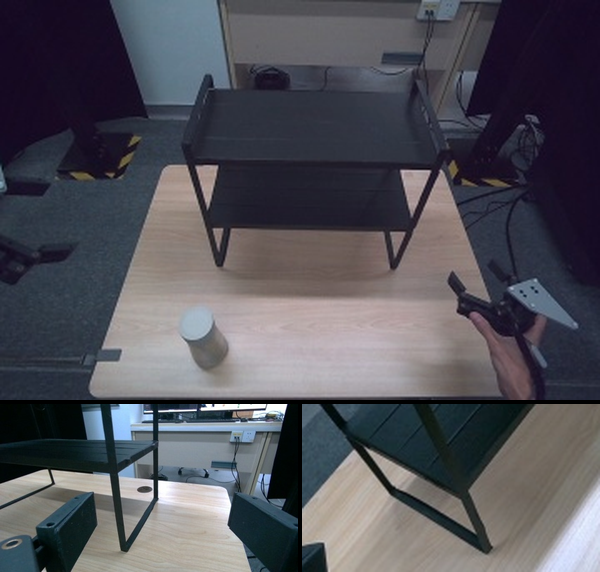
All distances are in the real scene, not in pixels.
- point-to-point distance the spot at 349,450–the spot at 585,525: 52 inches
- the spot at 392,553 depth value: 25 inches
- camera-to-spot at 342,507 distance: 28 inches
